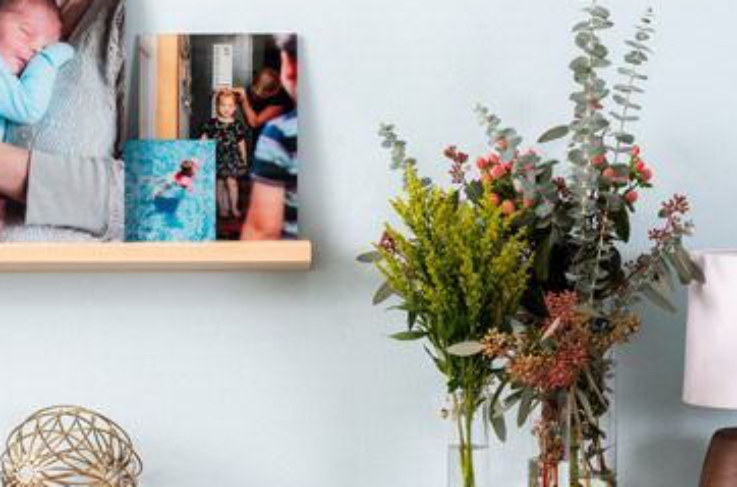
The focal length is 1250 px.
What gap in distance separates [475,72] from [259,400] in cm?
64

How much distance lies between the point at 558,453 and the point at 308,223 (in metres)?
0.55

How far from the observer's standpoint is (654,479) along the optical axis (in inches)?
80.8

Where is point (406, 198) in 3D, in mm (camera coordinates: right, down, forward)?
(61, -72, 2020)

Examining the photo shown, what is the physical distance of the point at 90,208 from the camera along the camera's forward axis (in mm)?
1958

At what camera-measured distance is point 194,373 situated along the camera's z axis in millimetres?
2028

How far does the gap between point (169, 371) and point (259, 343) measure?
0.50 ft

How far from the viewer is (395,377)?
6.70ft

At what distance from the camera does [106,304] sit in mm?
2023

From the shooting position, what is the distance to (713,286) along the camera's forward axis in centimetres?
185

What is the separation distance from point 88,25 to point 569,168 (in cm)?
81

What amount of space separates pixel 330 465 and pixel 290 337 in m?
0.22

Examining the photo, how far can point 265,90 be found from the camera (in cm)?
201

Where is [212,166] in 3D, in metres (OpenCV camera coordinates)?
(-0.25, -0.12, 1.99)

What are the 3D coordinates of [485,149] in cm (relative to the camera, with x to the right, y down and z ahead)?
(19, -15, 204)

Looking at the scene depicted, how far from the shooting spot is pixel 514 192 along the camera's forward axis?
6.11 ft

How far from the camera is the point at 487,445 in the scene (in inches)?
72.7

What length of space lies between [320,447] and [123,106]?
0.63 meters
